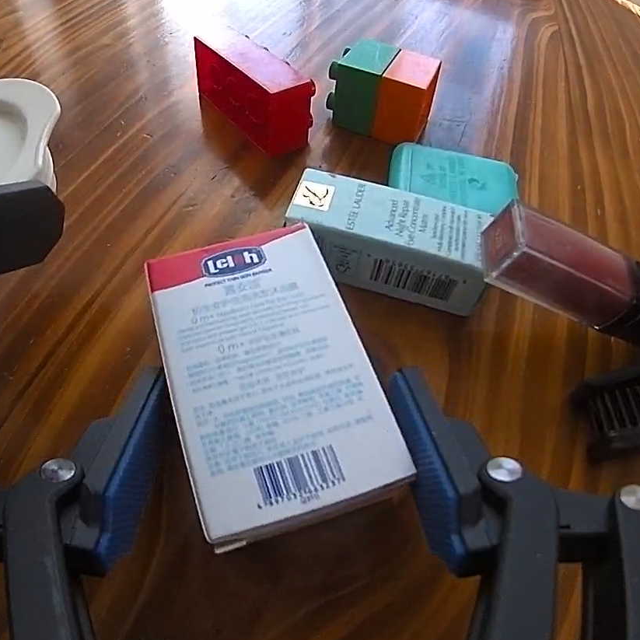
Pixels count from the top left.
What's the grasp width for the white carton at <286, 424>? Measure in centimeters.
Maybe 4.5 cm.

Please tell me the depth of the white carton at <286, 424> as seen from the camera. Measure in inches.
Estimated at 3.9 in.

